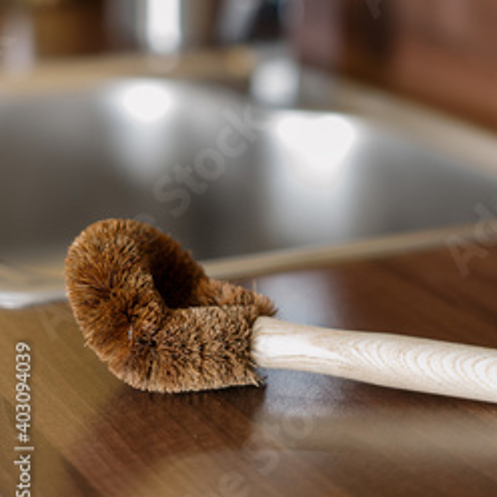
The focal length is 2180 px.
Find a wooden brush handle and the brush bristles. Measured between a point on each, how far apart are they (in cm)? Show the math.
Wooden brush handle: at (429, 365), depth ≈ 91.2 cm
Brush bristles: at (159, 311), depth ≈ 91.3 cm
Offset across the image ≈ 11.6 cm
Depth offset = 91.3 − 91.2 = 0.1 cm
Distance = √(offset across the image² + depth offset²) = √(11.6² + 0.1²) = 11.6 cm
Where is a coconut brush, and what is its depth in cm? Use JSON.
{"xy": [245, 333], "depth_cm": 92.7}
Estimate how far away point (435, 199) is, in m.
1.415
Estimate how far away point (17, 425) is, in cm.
90.6
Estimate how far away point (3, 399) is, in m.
0.930
